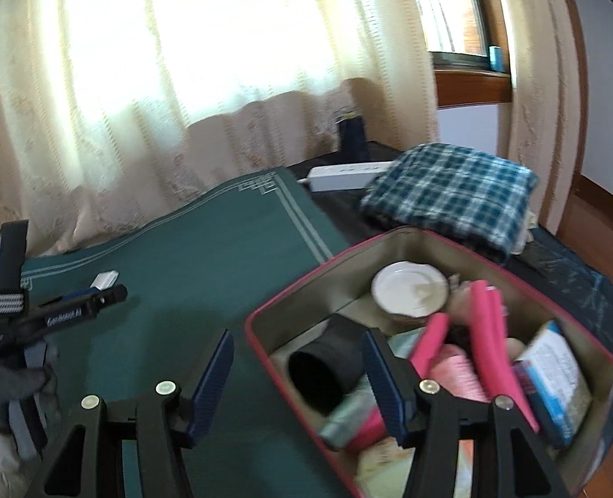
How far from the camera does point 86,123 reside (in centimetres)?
32.9

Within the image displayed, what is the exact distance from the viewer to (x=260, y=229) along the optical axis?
1.282ft

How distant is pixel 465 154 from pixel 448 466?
1.192ft

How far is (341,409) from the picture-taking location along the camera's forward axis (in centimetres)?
13.3

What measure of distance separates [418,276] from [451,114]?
71.6 centimetres

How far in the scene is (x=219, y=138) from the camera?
0.49m

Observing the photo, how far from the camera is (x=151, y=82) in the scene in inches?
13.84

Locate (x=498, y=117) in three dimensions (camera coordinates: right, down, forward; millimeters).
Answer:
(705, -491, 733)

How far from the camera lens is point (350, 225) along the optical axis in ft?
1.16

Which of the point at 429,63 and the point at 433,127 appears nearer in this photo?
the point at 429,63

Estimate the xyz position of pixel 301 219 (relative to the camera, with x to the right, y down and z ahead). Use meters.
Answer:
(-0.007, -0.042, 0.390)

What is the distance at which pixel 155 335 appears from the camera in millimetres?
271

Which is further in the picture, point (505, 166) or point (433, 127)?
point (433, 127)

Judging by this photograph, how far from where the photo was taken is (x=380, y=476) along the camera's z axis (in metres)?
0.09

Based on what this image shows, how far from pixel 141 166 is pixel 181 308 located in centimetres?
31.3

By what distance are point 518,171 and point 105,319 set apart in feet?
1.90

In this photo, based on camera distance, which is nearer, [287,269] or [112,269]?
[287,269]

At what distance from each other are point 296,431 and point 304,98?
0.55m

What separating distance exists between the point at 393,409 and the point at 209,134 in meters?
0.54

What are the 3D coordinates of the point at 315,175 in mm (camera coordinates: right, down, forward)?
(16, -123, 447)

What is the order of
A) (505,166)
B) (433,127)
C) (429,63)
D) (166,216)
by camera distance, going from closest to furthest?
(505,166) → (429,63) → (433,127) → (166,216)

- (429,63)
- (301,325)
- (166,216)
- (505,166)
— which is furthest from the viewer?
(166,216)

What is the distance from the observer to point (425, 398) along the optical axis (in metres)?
0.07
